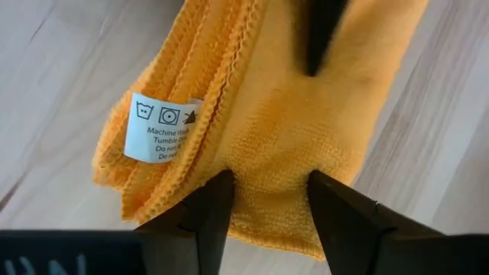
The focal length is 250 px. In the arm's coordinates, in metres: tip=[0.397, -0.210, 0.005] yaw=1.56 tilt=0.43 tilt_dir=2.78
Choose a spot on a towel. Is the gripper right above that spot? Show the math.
Towel: pixel (284, 125)
Going straight down, the gripper lands at: (269, 183)
Error right in the picture ≈ 0.005 m
Error up in the picture ≈ 0.025 m
Picture right, in the arm's axes = (cos(yaw), sin(yaw)) = (cos(1.56), sin(1.56)) = (0.011, 1.000)
Picture up, in the arm's axes = (-sin(yaw), cos(yaw)) = (-1.000, 0.011)
Move = error right × picture right + error up × picture up = 0.005 × (0.011, 1.000) + 0.025 × (-1.000, 0.011) = (-0.025, 0.005) m
Goal = tip + move = (0.397, -0.210) + (-0.025, 0.005) = (0.372, -0.205) m
Length of the move = √((-0.025)² + 0.005²) = 0.025 m
Lined up (within 0.02 m)? 0.025 ≥ 0.02, so no
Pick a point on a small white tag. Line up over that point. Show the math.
Small white tag: pixel (162, 119)
Going straight down, the gripper lands at: (269, 183)
Error right in the picture ≈ -0.043 m
Error up in the picture ≈ 0.026 m
Picture right, in the arm's axes = (cos(yaw), sin(yaw)) = (cos(1.56), sin(1.56)) = (0.011, 1.000)
Picture up, in the arm's axes = (-sin(yaw), cos(yaw)) = (-1.000, 0.011)
Move = error right × picture right + error up × picture up = -0.043 × (0.011, 1.000) + 0.026 × (-1.000, 0.011) = (-0.026, -0.043) m
Goal = tip + move = (0.397, -0.210) + (-0.026, -0.043) = (0.371, -0.253) m
Length of the move = √((-0.026)² + (-0.043)²) = 0.050 m
Lined up already (within 0.02 m)? 0.050 ≥ 0.02, so no
